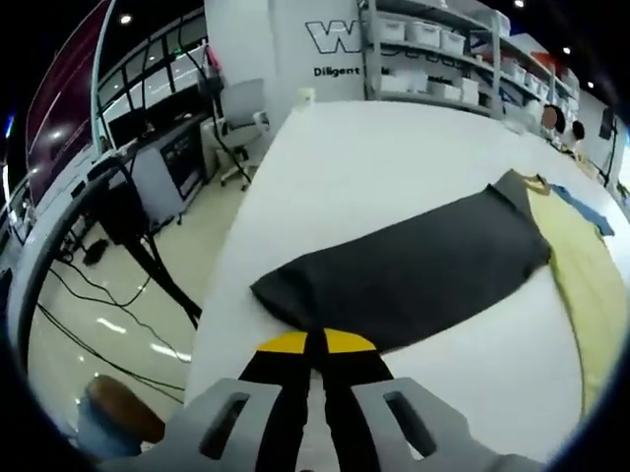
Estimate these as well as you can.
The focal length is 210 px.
camera-to-point at [203, 90] minus camera-to-point at [209, 256] in millimeters? Digits only.
Answer:
271
camera-to-point at [378, 114] minus camera-to-point at [365, 219] in millimeters? Digits only.
Answer:
363
camera-to-point at [232, 140] minus camera-to-point at [367, 216] in millimeters? Digits only.
Answer:
1380
So how far away from us is the point at [327, 215] in this picture in millimeters? Digits only.
Answer:
233
Estimate how far the point at [232, 140] lies from the point at [203, 90] in the physical scene. Use millimeters. Digits only.
Answer:
808
how far is it the point at [209, 256] to the point at [327, 215]
Use millimeters. Digits only.
Answer:
1300
